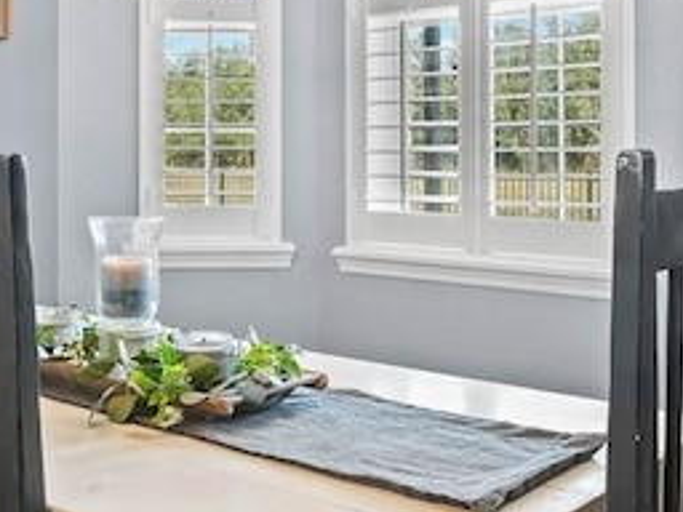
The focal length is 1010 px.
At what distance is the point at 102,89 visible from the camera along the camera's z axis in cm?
327

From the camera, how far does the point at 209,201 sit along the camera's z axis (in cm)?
337

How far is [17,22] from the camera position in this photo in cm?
335

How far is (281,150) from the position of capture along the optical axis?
3.39m

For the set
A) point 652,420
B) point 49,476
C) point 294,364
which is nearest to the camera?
point 652,420

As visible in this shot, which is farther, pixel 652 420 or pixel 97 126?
pixel 97 126

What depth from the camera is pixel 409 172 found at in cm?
323

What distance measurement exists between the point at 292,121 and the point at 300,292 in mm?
580

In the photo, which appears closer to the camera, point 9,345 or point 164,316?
point 9,345

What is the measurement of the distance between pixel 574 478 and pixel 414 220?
1835mm

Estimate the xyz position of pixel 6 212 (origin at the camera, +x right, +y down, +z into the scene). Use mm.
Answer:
(-388, -51, 1137)

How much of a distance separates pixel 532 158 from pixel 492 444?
1577 mm

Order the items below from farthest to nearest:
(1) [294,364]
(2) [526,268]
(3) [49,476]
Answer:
1. (2) [526,268]
2. (1) [294,364]
3. (3) [49,476]

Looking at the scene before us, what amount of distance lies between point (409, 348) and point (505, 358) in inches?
13.0

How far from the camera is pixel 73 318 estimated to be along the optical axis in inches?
89.8

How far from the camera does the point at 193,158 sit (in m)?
3.35

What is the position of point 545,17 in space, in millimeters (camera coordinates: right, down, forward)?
(580, -689, 2939)

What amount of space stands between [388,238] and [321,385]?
4.73 ft

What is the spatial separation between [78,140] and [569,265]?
1.59 m

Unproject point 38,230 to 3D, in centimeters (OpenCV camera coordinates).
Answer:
(-103, -9, 335)

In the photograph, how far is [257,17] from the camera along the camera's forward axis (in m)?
3.34

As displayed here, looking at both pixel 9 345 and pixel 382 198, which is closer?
pixel 9 345

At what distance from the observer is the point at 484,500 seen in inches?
51.1
